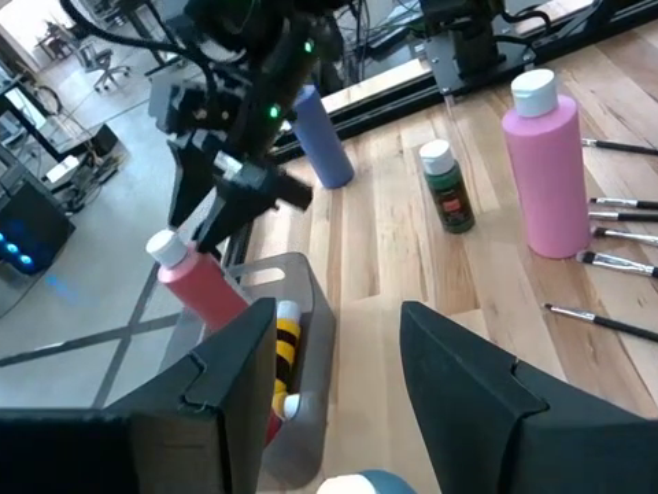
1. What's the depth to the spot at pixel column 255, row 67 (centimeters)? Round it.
35
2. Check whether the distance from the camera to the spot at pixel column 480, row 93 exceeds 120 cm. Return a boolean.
false
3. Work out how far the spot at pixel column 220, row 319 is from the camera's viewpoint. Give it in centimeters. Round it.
36
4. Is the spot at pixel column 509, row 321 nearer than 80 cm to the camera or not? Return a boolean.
true
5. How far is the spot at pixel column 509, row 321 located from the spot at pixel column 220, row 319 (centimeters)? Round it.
24
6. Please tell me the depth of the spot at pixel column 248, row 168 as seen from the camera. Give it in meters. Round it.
0.32
